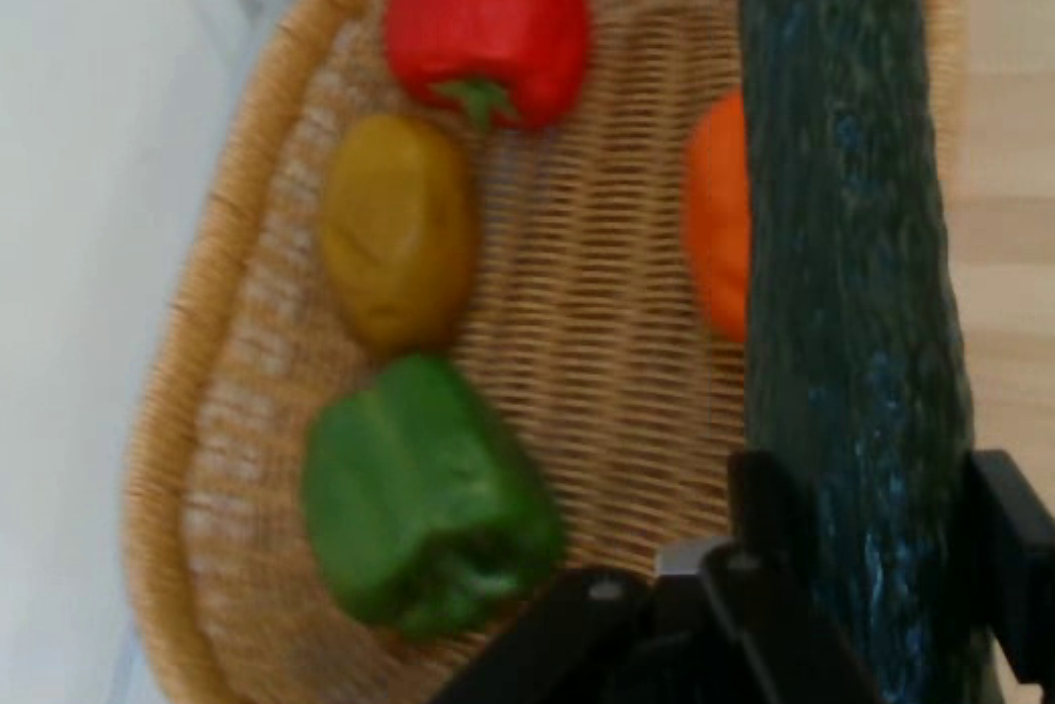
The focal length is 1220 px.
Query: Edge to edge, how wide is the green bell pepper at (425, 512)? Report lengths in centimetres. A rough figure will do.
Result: ~7 cm
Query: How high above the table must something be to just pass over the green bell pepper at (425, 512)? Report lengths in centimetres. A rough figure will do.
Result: ~8 cm
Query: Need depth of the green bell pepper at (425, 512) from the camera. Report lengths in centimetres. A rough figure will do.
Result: ~36 cm
